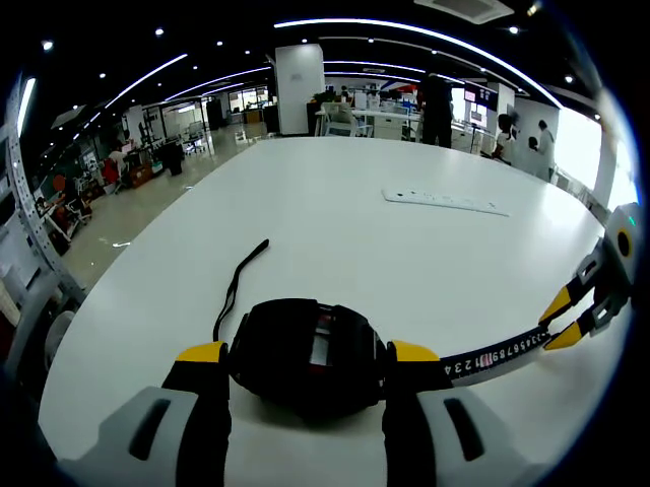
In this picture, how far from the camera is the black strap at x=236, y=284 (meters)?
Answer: Its depth is about 0.212 m.
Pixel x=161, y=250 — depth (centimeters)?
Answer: Pixel x=161, y=250 sits about 27.0 cm away.
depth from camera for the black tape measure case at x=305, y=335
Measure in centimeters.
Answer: About 8.3 cm from the camera.
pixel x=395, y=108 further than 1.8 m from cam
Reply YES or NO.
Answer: YES
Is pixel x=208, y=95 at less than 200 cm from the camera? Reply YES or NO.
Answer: NO
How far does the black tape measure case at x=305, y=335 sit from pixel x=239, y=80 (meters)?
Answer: ~6.706 m
